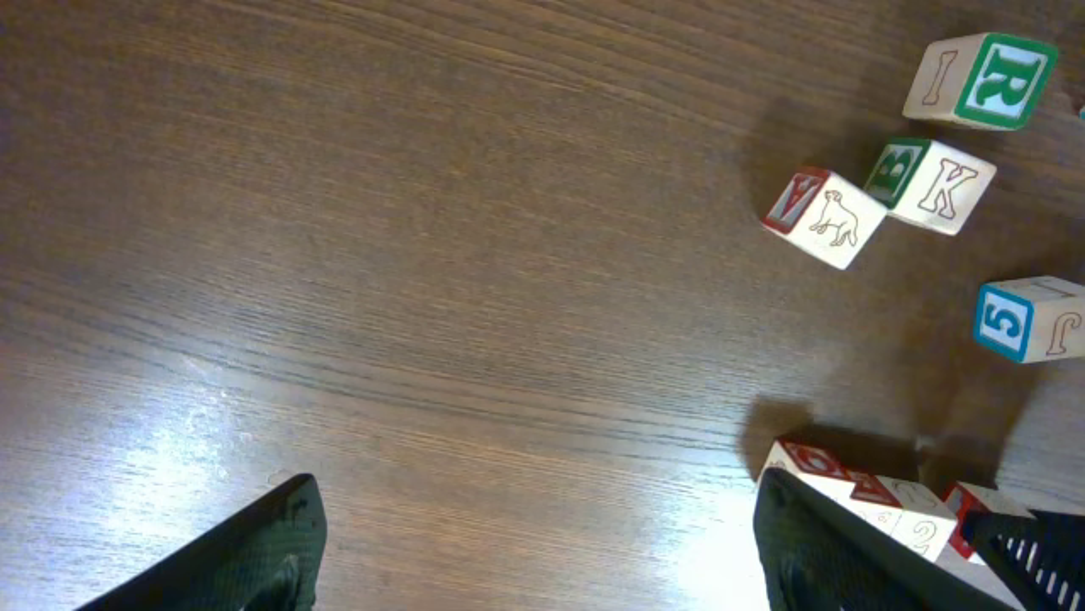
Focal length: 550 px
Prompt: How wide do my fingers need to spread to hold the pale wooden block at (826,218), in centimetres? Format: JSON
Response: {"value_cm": 3.9}

